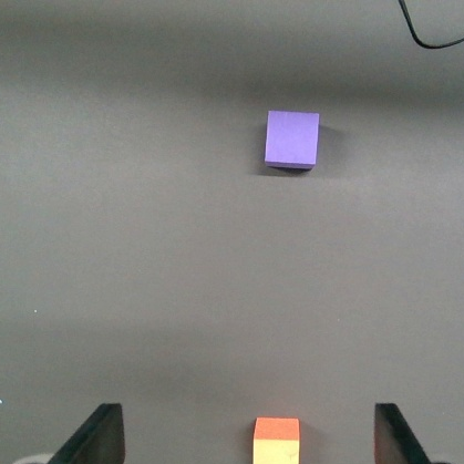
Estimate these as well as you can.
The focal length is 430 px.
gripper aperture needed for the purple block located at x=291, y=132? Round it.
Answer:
6 cm.
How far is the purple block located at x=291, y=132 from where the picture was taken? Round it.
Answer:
51 cm.
